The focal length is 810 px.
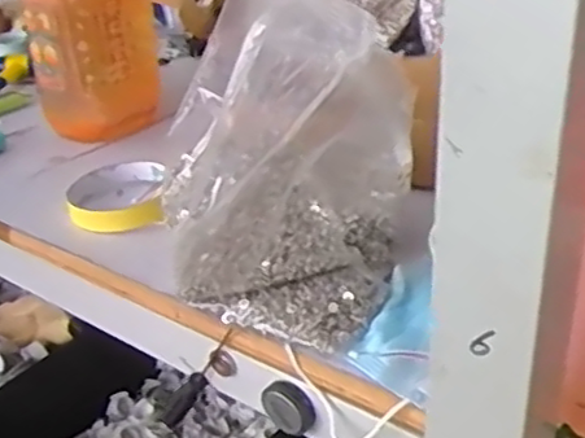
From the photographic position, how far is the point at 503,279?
0.886 ft

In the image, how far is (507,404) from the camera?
0.29 metres

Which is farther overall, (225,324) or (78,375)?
(78,375)

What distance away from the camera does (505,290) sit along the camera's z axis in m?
0.27

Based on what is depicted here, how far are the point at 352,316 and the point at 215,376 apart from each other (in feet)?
0.32

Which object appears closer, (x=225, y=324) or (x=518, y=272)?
(x=518, y=272)

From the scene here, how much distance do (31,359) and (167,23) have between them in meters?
0.49

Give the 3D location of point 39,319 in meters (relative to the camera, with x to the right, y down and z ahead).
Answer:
(-0.357, 0.142, 1.130)

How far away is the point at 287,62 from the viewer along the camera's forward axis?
1.292ft

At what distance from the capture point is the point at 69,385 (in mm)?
1063

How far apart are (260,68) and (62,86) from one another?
343mm

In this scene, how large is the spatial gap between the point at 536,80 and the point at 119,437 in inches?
36.55

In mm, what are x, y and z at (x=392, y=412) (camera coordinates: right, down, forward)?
(47, 92, 385)

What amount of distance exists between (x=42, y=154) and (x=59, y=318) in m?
0.48

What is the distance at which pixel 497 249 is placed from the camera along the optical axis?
0.27 meters

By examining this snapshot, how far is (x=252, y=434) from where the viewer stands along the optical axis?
1043mm

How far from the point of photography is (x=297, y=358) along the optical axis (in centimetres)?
42.7

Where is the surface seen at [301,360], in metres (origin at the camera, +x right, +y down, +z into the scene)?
(0.005, 0.075, 0.425)

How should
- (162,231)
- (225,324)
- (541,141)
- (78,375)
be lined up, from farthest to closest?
1. (78,375)
2. (162,231)
3. (225,324)
4. (541,141)

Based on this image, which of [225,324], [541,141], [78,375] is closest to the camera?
[541,141]

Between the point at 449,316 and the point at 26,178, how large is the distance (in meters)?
0.47

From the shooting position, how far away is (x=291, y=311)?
441 millimetres
